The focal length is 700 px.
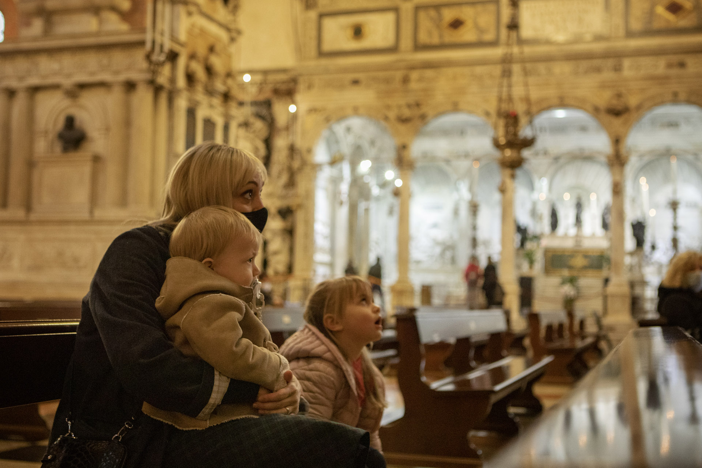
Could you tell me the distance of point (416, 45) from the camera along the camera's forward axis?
65.5 feet

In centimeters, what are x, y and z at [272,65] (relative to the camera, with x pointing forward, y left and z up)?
(2097, 236, 507)

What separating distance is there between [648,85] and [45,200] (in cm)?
1506

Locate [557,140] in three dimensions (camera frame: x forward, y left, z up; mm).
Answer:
(24516, -7259, 3291)

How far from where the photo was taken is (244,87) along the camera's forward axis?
20.5 m

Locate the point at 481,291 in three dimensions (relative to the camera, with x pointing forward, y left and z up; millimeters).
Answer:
(17938, -3369, -1484)

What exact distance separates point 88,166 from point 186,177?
29.2 ft

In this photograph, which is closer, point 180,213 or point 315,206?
point 180,213

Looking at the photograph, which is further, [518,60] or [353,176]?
[353,176]

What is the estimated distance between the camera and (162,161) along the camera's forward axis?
420 inches

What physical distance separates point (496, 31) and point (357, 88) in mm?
4189

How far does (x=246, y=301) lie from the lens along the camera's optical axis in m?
1.97

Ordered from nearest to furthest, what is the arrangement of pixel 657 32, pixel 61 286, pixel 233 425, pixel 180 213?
pixel 233 425 → pixel 180 213 → pixel 61 286 → pixel 657 32

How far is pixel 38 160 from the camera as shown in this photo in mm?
10578

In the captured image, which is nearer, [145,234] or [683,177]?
[145,234]

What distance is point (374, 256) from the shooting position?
86.8 feet

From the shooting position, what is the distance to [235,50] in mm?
11859

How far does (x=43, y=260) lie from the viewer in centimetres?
1043

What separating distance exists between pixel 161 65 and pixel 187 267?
314 inches

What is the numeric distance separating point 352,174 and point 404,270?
5.69m

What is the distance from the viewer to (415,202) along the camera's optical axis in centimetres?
2661

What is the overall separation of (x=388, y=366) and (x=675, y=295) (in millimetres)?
5222

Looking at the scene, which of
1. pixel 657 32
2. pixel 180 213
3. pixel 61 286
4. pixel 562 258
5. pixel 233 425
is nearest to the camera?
pixel 233 425
